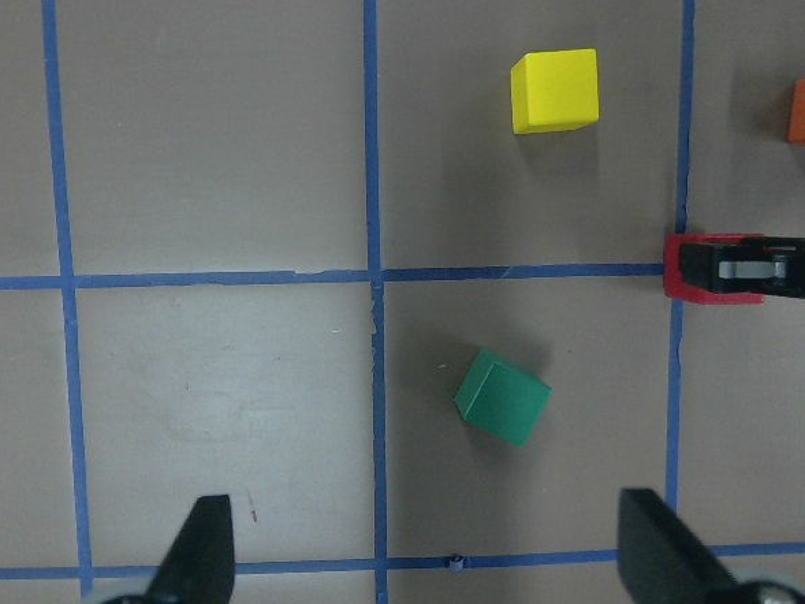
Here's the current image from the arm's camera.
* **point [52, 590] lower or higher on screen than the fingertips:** lower
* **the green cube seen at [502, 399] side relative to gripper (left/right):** right
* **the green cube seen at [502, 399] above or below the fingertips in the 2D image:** above
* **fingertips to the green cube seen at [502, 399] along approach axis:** 12 in
